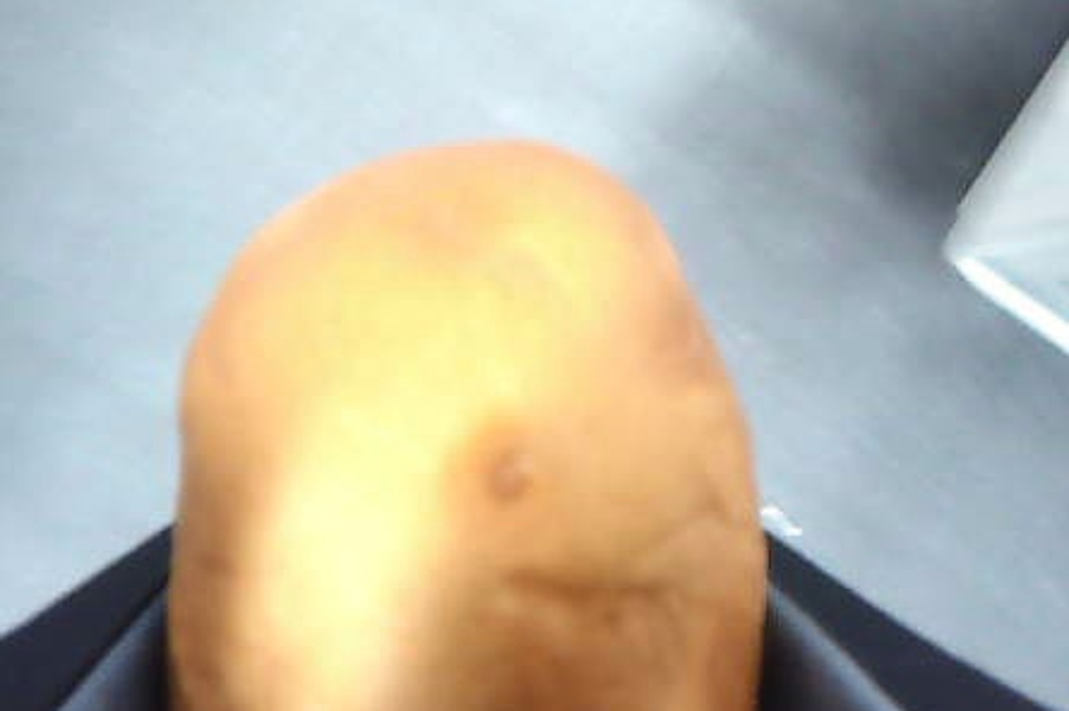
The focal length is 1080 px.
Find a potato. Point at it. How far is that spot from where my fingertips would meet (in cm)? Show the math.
Where the fingertips would meet: pixel (474, 524), depth ≈ 13.4 cm
Potato: pixel (469, 548), depth ≈ 8.3 cm
Ahead = object depth - fingertip depth = 8.3 - 13.4 = -5.1 cm
Right of the fingertips ≈ 0.0 cm
Down from the fingertips ≈ -0.8 cm
Total distance = sqrt(ahead^2 + right^2 + down^2) = sqrt((-5.1)^2 + 0.0^2 + (-0.8)^2) = 5.2 cm
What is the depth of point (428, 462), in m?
0.084
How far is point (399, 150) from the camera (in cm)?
31.6
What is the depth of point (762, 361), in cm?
31.7
